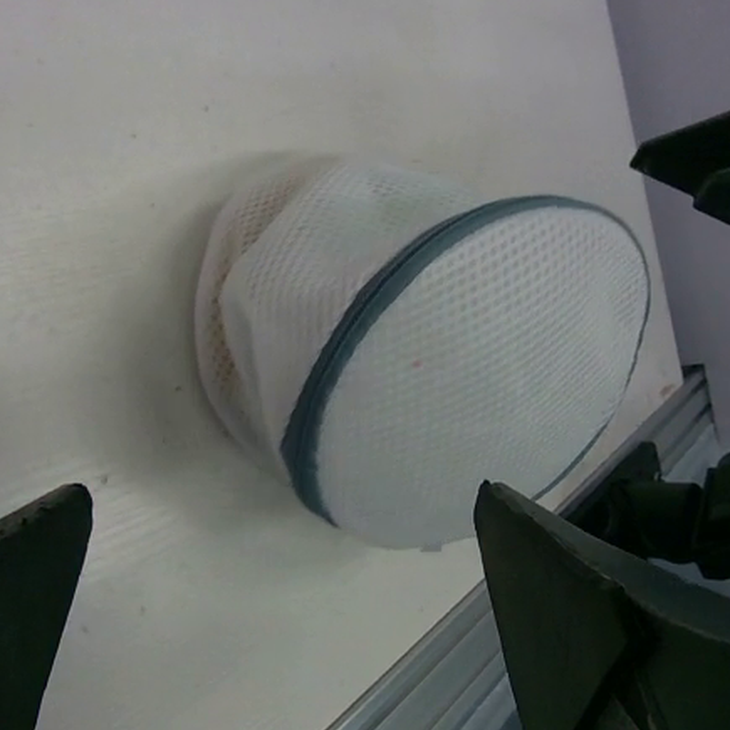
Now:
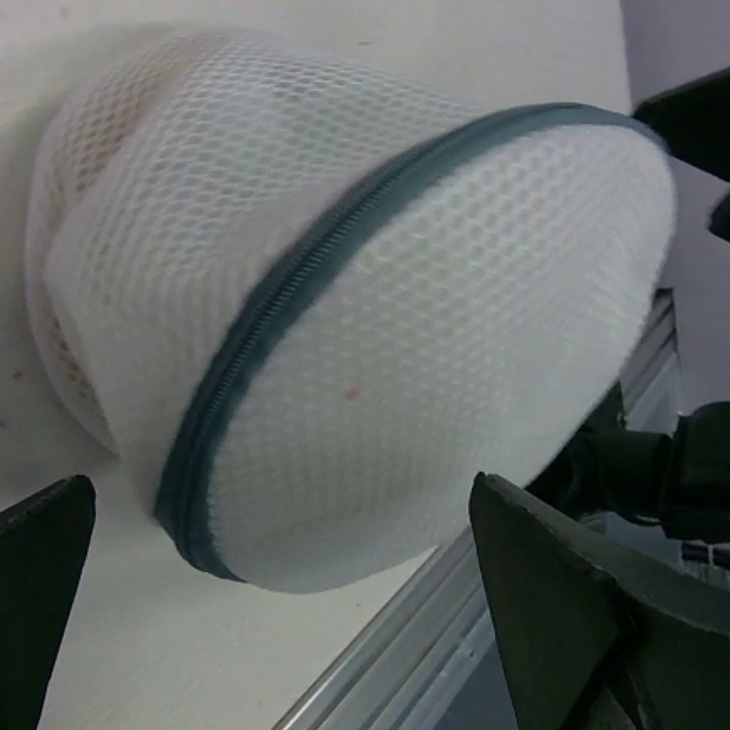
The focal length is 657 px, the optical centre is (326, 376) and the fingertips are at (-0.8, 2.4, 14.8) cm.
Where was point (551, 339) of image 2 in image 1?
[549, 344]
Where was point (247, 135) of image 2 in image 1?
[355, 213]
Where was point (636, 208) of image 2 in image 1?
[608, 263]
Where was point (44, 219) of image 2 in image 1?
[214, 270]
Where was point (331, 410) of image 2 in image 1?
[403, 373]
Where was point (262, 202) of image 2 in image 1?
[360, 246]
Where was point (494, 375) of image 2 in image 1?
[509, 363]
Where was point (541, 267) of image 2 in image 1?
[537, 292]
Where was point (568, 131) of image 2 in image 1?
[553, 210]
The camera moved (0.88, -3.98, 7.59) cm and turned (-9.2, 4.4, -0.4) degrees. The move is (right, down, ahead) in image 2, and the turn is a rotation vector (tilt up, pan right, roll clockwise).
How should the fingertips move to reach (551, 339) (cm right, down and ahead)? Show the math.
In image 1: (549, 344)
Lens distortion: small
Without the rotation = (549, 344) rotated by (9.2, -4.4, 0.4) degrees = (498, 240)
Shift in y = 240 - 339 = -99 px
Pixels from centre = 240 - 376 = -136 px
Depth = (focal length * move down - pixels from centre * move ahead) / shift = (657 * (-3.98) - (-136) * 7.59) / (-99) = (-2614.86 - (-1032.24)) / (-99) = -1582.62 / (-99) = 16.0 cm
Right of the camera = (x - centre x) * depth / focal length = (551 - 326) * 16.0 / 657 = 5.5 cm
Down from the camera = (y - centre y) * depth / focal length = (339 - 376) * 16.0 / 657 = -0.9 cm
Offset = (right, down, depth) - fingertips = (5.5, -0.9, 16.0) - (-0.8, 2.4, 14.8) = (6.3, -3.3, 1.2) cm
Between the fingers? no
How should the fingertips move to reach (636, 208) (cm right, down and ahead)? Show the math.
In image 1: (608, 263)
Lens distortion: small
Without the rotation = (608, 263) rotated by (9.2, -4.4, 0.4) degrees = (561, 157)
Shift in x = 561 - 636 = -75 px
Pixels from centre = 561 - 326 = 235 px
Depth = (focal length * move right - pixels from centre * move ahead) / shift = (657 * 0.88 - 235 * 7.59) / (-75) = (578.16 - 1783.65) / (-75) = -1205.49 / (-75) = 16.1 cm
Right of the camera = (x - centre x) * depth / focal length = (636 - 326) * 16.1 / 657 = 7.6 cm
Down from the camera = (y - centre y) * depth / focal length = (208 - 376) * 16.1 / 657 = -4.1 cm
Offset = (right, down, depth) - fingertips = (7.6, -4.1, 16.1) - (-0.8, 2.4, 14.8) = (8.4, -6.5, 1.3) cm
Between the fingers? no
